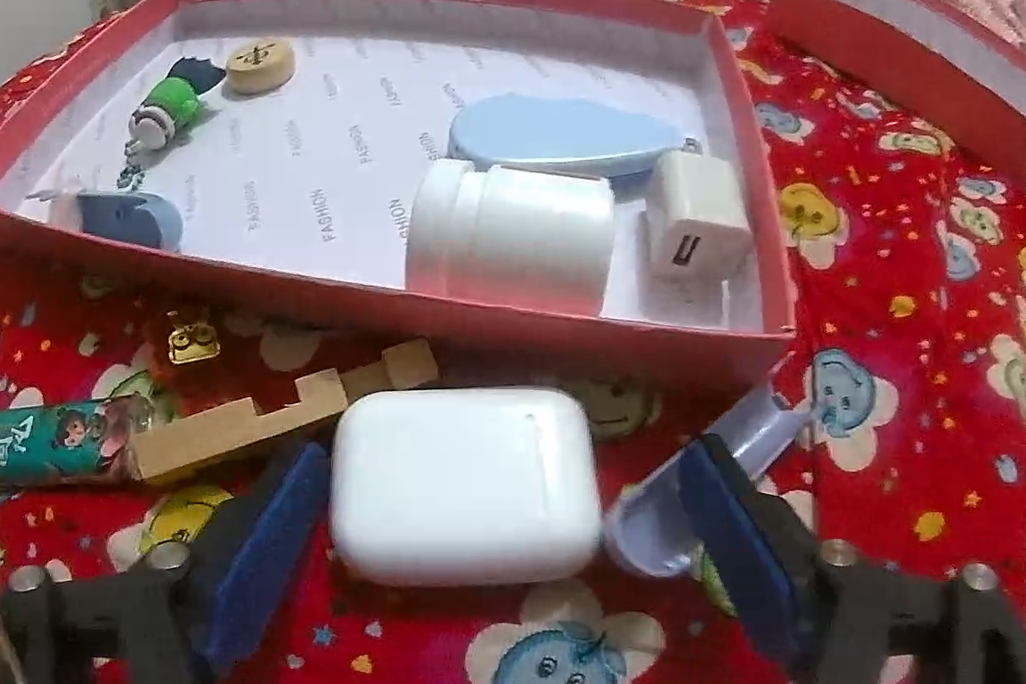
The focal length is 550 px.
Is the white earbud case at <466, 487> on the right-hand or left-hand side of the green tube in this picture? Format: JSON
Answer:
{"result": "right"}
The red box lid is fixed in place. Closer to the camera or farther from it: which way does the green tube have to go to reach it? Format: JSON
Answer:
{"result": "farther"}
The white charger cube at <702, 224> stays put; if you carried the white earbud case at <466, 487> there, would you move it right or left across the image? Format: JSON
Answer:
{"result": "right"}
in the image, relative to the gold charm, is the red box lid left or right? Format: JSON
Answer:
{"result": "right"}
